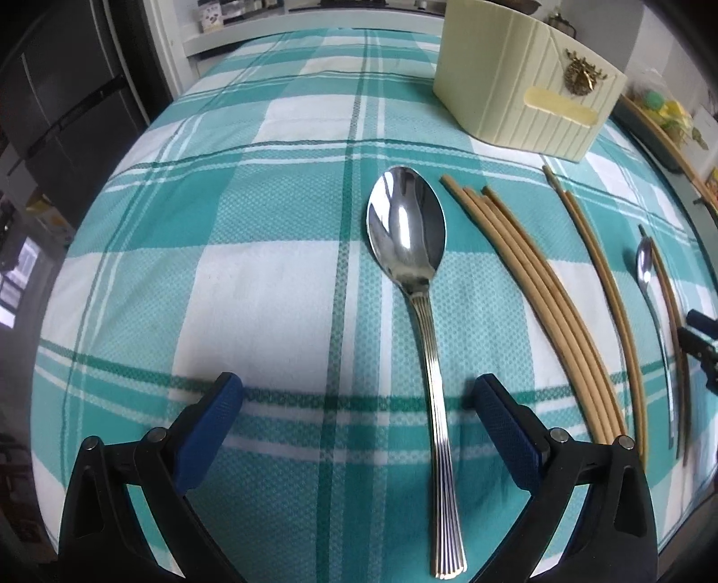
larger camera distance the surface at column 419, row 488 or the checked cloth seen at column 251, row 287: The checked cloth seen at column 251, row 287.
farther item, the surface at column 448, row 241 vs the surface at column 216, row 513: The surface at column 448, row 241.
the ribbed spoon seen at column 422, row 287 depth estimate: 12.5 cm.
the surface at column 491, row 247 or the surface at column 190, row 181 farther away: The surface at column 190, row 181.
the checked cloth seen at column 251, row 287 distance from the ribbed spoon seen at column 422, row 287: 8.0 cm.
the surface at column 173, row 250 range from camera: 13.6 cm.
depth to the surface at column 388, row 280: 12.9 cm.
